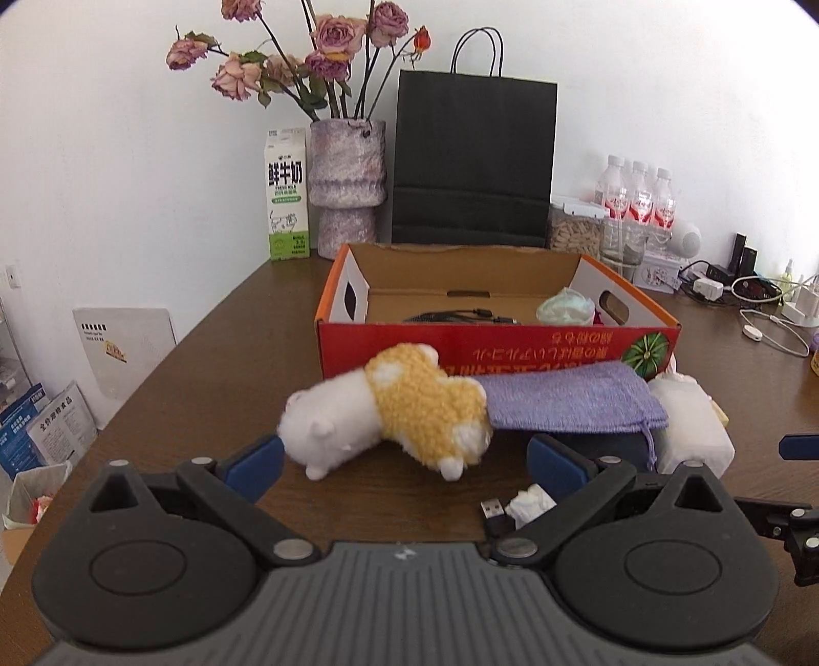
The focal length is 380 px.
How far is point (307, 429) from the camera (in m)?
0.217
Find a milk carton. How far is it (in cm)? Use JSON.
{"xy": [285, 149], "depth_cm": 55.3}
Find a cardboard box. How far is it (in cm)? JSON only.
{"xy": [376, 285], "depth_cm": 49.3}
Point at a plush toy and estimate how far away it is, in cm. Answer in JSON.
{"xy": [402, 398], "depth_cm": 22.4}
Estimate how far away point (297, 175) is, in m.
0.577
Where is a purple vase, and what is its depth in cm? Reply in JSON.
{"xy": [348, 167], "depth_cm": 54.0}
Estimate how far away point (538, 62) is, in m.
0.528
